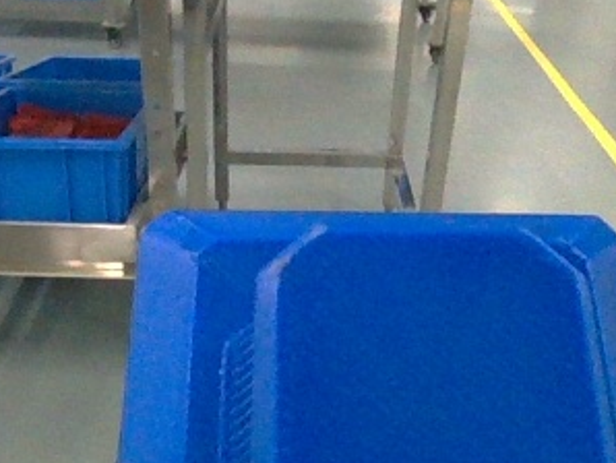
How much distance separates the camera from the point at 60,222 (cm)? 152.6
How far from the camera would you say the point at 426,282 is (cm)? 6.9
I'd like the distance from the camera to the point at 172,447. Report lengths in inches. 2.6
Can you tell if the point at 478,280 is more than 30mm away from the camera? yes
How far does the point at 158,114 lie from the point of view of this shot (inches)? 59.9
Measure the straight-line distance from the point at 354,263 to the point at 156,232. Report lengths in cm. 1.7
